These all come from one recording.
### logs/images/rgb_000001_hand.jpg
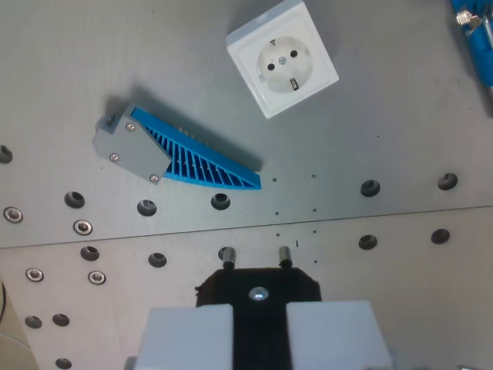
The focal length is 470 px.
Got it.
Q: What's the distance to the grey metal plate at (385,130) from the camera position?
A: 411 mm
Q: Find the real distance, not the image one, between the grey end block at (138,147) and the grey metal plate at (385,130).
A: 211 mm
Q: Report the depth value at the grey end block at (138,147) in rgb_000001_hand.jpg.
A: 369 mm
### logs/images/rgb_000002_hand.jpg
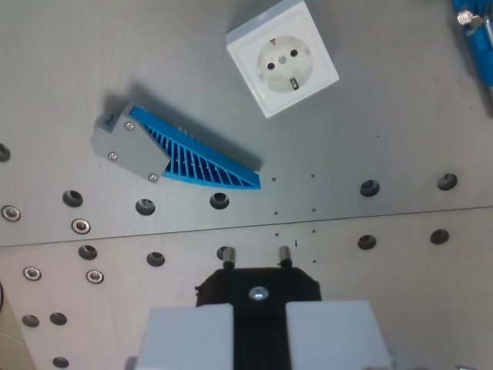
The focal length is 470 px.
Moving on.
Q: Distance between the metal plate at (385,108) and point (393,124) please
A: 17 mm
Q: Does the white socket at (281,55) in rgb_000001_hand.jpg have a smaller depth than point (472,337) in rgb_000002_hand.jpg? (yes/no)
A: yes
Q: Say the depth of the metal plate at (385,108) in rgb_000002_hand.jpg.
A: 400 mm
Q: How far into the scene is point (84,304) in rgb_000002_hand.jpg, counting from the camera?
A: 494 mm
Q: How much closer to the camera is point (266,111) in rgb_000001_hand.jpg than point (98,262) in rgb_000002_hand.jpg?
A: 120 mm
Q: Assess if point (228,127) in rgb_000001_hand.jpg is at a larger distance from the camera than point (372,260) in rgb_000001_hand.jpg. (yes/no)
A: no
